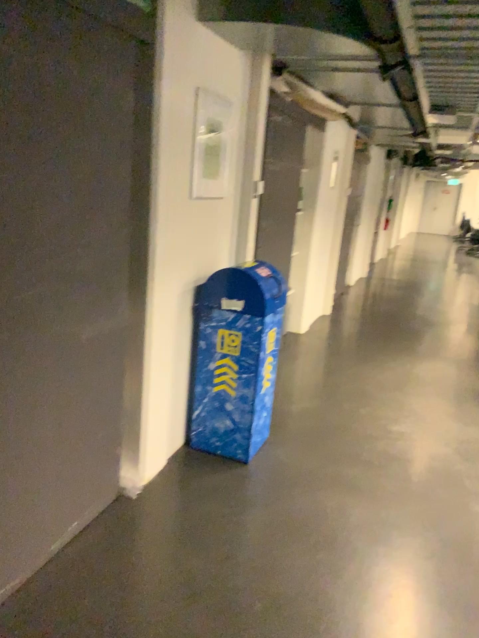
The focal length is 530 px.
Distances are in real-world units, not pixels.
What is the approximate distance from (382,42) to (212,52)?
865mm

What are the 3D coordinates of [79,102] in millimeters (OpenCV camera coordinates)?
(-551, -729, 1848)

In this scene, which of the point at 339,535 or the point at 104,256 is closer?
the point at 104,256

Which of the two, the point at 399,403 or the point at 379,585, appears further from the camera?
the point at 399,403

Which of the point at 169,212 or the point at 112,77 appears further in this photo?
the point at 169,212

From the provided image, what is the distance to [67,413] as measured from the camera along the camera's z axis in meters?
2.09

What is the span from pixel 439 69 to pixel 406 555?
2.20 m

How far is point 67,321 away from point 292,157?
9.56 ft

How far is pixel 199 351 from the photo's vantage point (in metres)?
2.89

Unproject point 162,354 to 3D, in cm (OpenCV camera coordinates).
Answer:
(-39, 22, 275)

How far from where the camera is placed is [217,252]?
10.4ft

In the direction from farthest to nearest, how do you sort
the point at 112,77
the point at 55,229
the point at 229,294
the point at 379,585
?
the point at 229,294 → the point at 379,585 → the point at 112,77 → the point at 55,229

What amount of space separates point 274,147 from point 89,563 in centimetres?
311

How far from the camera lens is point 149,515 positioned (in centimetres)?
244

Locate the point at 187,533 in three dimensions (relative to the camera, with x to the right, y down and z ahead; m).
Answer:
(-0.23, 0.98, 2.35)

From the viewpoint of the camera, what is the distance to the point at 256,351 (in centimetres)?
285

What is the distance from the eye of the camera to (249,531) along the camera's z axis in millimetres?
2404

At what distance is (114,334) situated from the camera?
7.81ft

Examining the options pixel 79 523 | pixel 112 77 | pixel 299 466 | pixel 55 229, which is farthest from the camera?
pixel 299 466

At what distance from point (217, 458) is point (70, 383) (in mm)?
1188

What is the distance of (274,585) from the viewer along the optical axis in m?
2.09

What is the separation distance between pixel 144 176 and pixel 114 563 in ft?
5.31

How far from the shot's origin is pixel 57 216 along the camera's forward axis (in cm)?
184
